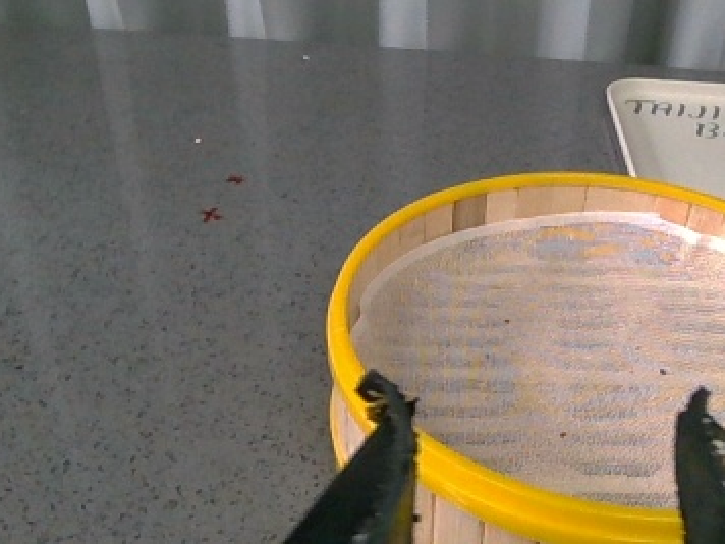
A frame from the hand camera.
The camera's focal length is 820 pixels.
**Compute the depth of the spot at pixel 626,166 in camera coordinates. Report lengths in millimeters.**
553 mm

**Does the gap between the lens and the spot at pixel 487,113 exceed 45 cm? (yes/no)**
yes

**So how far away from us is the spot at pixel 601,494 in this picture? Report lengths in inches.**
11.1 in

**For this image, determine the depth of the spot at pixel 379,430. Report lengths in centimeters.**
9.4 cm

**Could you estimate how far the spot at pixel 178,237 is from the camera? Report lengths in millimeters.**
479 mm

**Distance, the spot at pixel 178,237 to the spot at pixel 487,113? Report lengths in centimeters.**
27.5 cm

